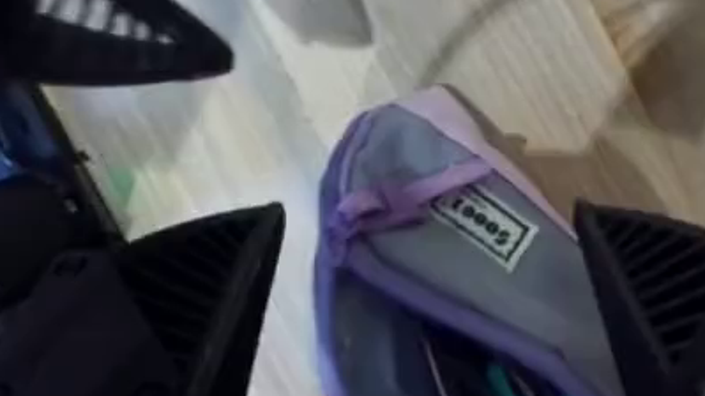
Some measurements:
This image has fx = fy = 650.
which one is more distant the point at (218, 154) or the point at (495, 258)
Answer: point at (218, 154)
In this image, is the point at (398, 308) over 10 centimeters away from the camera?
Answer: yes
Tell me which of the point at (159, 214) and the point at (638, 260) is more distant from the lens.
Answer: point at (159, 214)
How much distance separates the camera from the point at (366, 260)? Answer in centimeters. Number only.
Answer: 21.1
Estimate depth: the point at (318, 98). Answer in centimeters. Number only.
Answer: 30.5
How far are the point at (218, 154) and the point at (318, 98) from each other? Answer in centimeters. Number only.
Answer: 6.9
